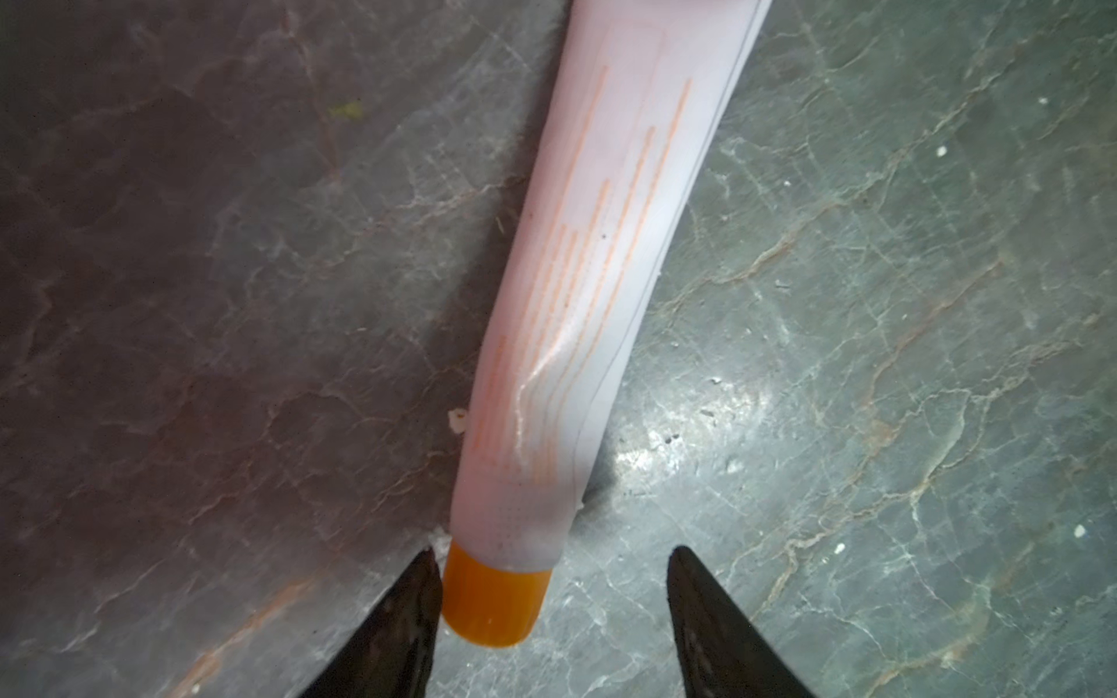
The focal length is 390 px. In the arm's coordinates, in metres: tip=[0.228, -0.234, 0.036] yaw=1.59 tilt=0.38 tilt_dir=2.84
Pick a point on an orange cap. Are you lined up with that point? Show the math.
Orange cap: pixel (490, 599)
Going straight down, the gripper lands at: (552, 552)
Error right in the image ≈ -0.016 m
Error up in the image ≈ -0.008 m
Image right, in the arm's axes = (cos(yaw), sin(yaw)) = (cos(1.59), sin(1.59)) = (-0.019, 1.000)
Image up, in the arm's axes = (-sin(yaw), cos(yaw)) = (-1.000, -0.019)
Move = error right × image right + error up × image up = -0.016 × (-0.019, 1.000) + (-0.008) × (-1.000, -0.019) = (0.008, -0.016) m
Goal = tip + move = (0.228, -0.234) + (0.008, -0.016) = (0.236, -0.250) m
Distance to move = √(0.008² + (-0.016)²) = 0.018 m
Lined up (within 0.02 m)? 0.018 < 0.02, so yes
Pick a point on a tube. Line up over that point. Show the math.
Tube: pixel (653, 56)
Going straight down, the gripper lands at: (552, 552)
Error right in the image ≈ 0.024 m
Error up in the image ≈ 0.113 m
Image right, in the arm's axes = (cos(yaw), sin(yaw)) = (cos(1.59), sin(1.59)) = (-0.019, 1.000)
Image up, in the arm's axes = (-sin(yaw), cos(yaw)) = (-1.000, -0.019)
Move = error right × image right + error up × image up = 0.024 × (-0.019, 1.000) + 0.113 × (-1.000, -0.019) = (-0.113, 0.022) m
Goal = tip + move = (0.228, -0.234) + (-0.113, 0.022) = (0.115, -0.212) m
Distance to move = √((-0.113)² + 0.022²) = 0.115 m
Lined up already (within 0.02 m)? 0.115 ≥ 0.02, so no
